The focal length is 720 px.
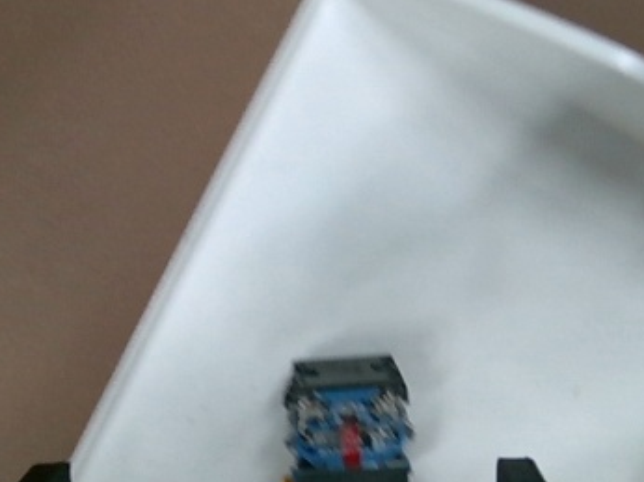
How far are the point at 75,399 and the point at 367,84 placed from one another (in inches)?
7.29

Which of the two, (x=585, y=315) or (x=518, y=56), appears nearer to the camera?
(x=518, y=56)

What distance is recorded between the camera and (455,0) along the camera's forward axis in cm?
23.6

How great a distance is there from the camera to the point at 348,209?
26.9 centimetres

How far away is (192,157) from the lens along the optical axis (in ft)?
0.985

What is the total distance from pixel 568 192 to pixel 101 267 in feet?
0.631

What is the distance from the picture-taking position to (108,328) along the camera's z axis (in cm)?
31.2

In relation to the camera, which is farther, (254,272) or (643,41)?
(643,41)

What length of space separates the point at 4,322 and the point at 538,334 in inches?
8.73

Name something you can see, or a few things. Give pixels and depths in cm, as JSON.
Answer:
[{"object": "drawer floor", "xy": [570, 283], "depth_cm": 27.5}]

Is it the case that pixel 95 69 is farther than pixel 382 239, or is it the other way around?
pixel 95 69

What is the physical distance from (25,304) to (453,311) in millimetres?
180

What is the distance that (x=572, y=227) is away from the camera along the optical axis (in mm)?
271

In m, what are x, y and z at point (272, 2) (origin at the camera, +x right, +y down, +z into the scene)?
(-0.020, -0.097, 0.289)

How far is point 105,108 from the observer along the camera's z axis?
0.966 ft

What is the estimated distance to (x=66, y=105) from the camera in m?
0.294

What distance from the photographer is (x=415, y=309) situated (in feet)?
0.910

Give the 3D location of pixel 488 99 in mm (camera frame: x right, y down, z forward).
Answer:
(60, -52, 259)
